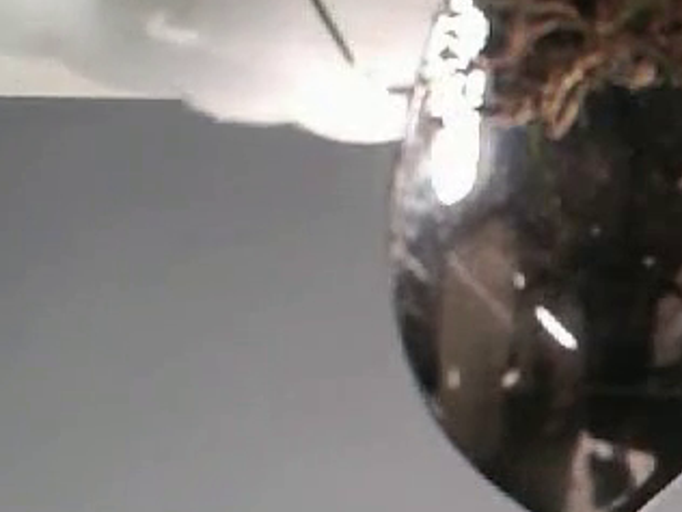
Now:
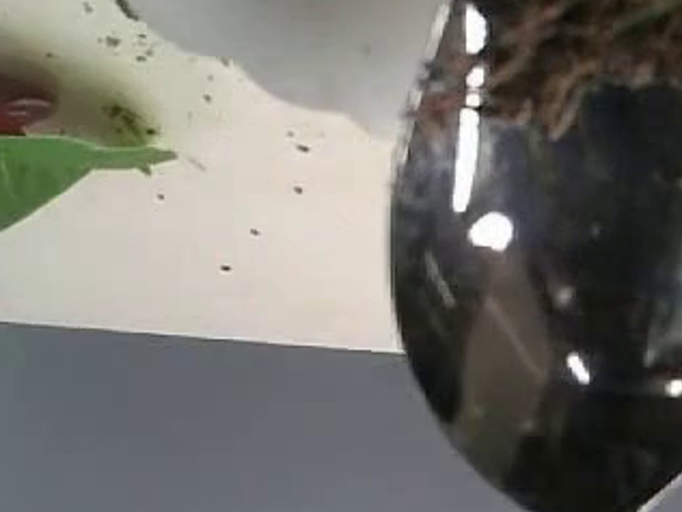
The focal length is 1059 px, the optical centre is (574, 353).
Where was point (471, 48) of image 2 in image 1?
moved
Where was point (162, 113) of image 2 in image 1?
out of view
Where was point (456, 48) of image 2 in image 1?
moved
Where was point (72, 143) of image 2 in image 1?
out of view
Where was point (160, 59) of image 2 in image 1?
out of view
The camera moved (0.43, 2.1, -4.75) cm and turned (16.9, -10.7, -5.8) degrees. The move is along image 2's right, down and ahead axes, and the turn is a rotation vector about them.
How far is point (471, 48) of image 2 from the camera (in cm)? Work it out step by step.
Same point in image 1: it moved, so can't triangulate
Depth ~ 9.9 cm
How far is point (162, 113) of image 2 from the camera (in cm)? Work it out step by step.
Same point in image 1: out of view, so can't triangulate
Depth ~ 32.8 cm
